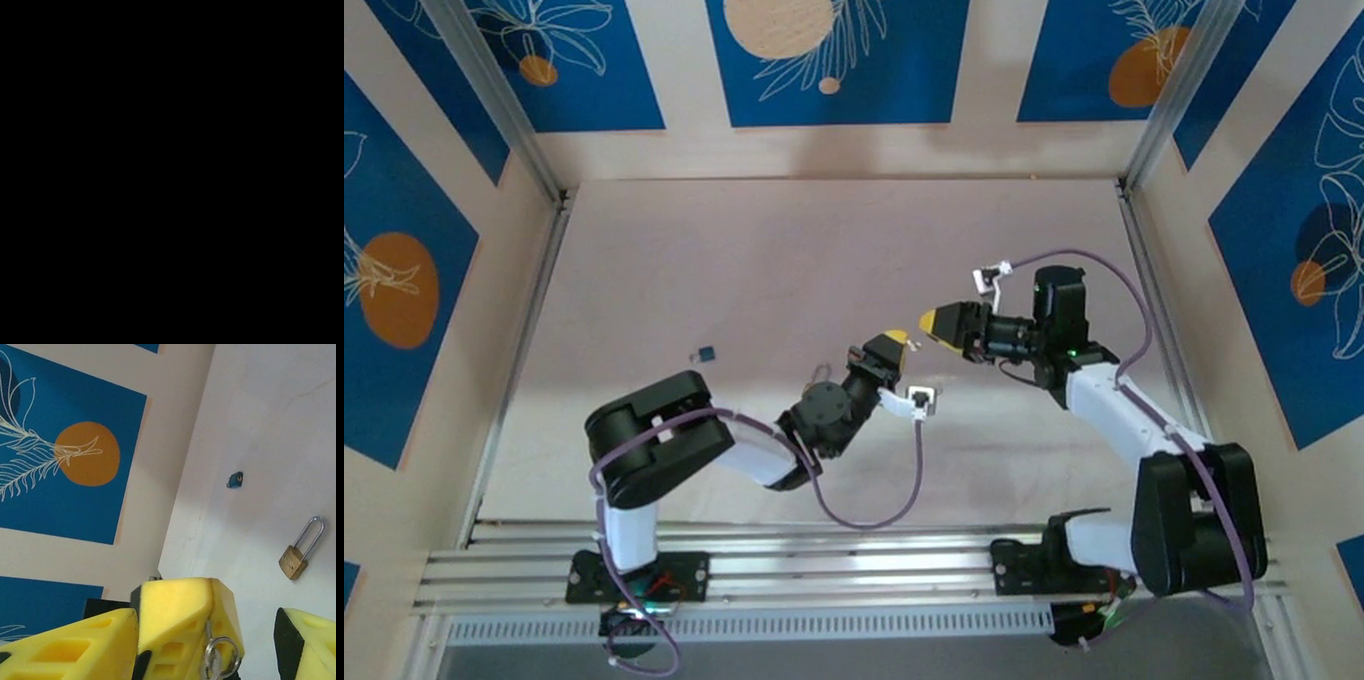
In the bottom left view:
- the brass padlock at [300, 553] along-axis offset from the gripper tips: 196 mm
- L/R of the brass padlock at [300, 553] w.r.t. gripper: Right
